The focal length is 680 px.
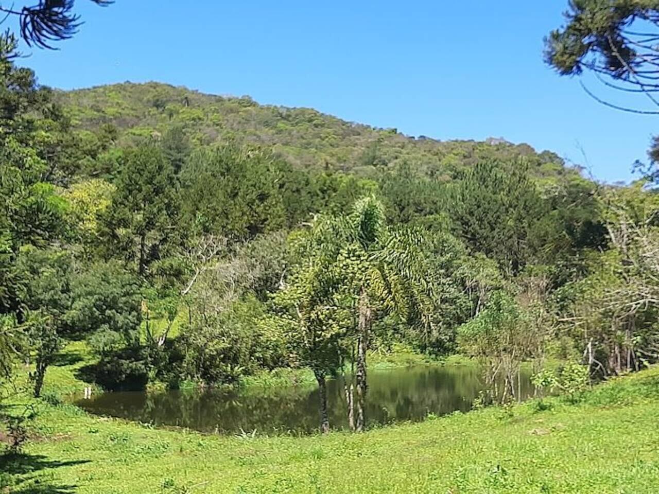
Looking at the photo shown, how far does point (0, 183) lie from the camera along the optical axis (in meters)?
14.6

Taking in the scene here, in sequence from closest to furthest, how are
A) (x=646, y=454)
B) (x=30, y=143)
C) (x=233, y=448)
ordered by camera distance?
(x=646, y=454) → (x=233, y=448) → (x=30, y=143)

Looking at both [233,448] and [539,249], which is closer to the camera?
[233,448]

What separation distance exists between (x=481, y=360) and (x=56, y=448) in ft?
49.0

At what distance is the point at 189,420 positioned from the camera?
27.8 metres

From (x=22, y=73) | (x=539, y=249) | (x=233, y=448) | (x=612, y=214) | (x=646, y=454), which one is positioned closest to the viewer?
(x=646, y=454)

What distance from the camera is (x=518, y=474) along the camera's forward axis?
836 centimetres

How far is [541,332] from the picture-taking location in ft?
73.3

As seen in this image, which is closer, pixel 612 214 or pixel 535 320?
pixel 612 214

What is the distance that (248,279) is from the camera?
3897 centimetres

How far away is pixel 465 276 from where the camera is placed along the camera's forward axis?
49.3m

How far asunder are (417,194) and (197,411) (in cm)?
3596

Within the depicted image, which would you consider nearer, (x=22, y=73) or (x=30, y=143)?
(x=22, y=73)

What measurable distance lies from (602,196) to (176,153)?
6303 cm

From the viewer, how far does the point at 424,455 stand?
1106 centimetres

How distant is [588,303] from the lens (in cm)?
2086

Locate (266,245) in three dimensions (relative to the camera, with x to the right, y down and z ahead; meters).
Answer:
(-3.79, -0.11, 41.28)

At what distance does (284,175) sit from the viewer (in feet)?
195

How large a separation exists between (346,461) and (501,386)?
56.1ft

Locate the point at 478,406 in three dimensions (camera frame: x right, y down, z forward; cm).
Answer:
(488, 521, 2227)

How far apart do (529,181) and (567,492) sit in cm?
5431

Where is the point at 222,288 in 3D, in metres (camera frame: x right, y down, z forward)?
(-5.97, 2.31, 37.88)

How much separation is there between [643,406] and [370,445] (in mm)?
5518
